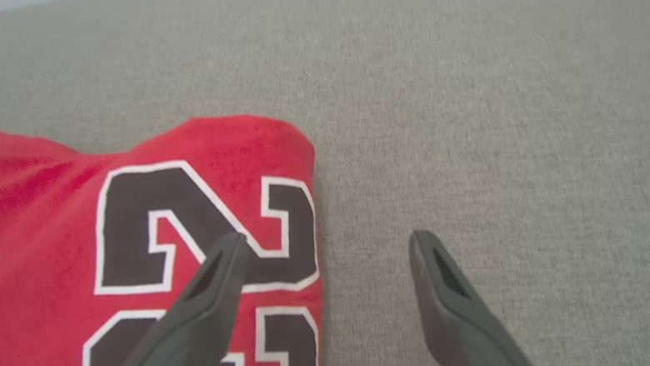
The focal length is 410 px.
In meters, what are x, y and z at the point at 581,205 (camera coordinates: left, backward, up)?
(-0.109, -0.169, -0.009)

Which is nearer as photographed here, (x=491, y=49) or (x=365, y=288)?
(x=365, y=288)

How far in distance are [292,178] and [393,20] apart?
0.554 feet

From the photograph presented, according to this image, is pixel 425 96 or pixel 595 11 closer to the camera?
pixel 425 96

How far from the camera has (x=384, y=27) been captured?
27.1 cm

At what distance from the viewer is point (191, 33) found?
30.1cm

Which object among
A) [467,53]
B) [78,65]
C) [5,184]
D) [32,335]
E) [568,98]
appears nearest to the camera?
[32,335]

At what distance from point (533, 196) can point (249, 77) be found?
0.17 meters

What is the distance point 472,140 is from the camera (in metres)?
0.20

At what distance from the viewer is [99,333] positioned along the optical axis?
13.1cm

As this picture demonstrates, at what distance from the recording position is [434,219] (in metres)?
0.17

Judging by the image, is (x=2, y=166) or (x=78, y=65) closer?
(x=2, y=166)

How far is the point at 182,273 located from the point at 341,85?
0.478 feet

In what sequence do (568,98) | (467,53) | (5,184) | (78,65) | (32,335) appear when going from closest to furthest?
(32,335), (5,184), (568,98), (467,53), (78,65)

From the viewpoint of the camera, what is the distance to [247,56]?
27.0 centimetres

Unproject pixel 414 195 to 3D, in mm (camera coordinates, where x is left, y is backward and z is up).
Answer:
(-40, -184, -6)

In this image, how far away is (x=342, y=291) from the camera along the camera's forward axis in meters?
0.16

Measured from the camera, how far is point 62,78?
28.8cm

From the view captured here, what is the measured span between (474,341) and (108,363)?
0.12 metres

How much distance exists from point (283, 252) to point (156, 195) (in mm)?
48

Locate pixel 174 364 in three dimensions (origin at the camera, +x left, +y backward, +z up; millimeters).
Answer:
(27, -70, -32)

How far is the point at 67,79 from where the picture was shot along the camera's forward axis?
0.936ft

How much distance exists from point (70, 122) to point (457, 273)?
250 millimetres
